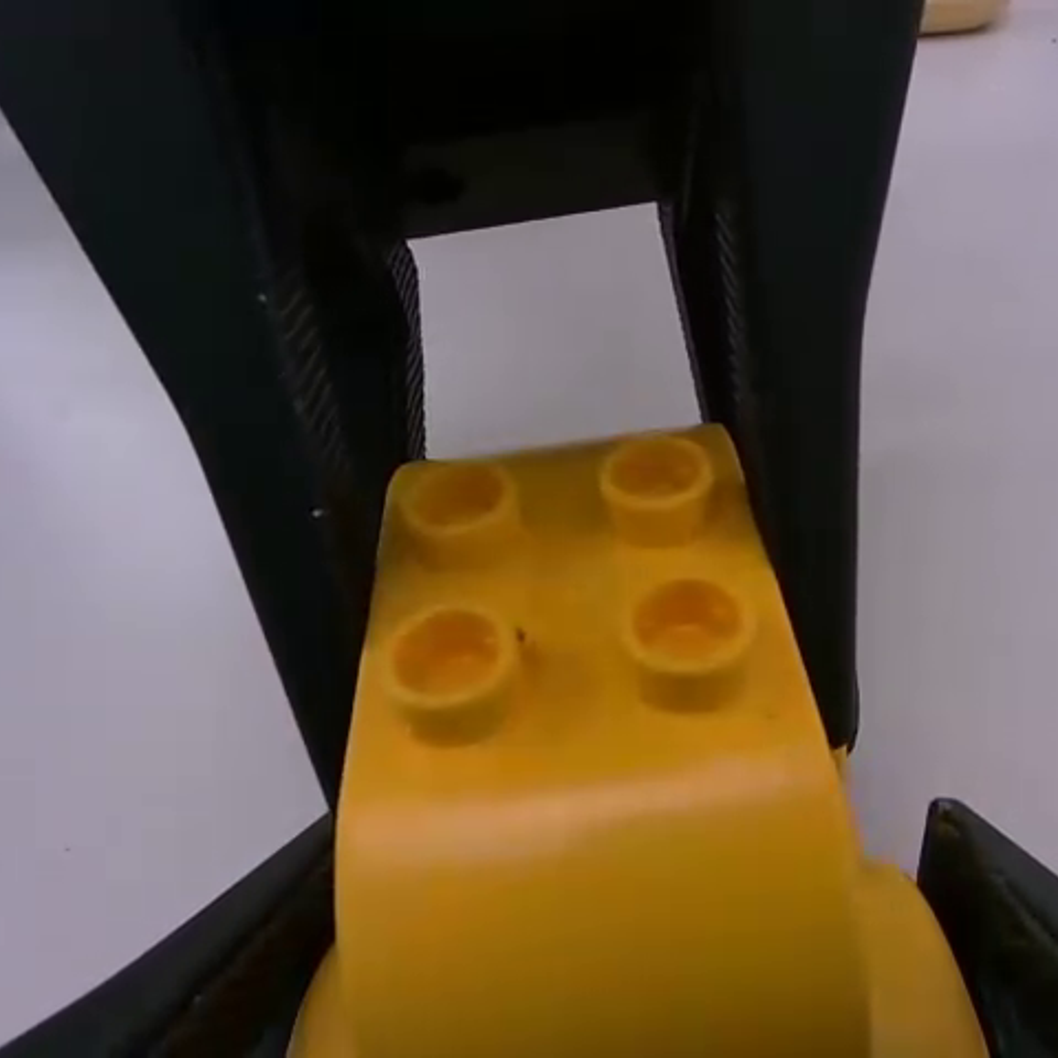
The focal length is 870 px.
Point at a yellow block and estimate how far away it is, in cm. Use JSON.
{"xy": [598, 858], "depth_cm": 6.0}
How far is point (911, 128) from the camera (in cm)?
28.8
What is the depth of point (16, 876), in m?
0.116
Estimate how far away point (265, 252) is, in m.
0.066
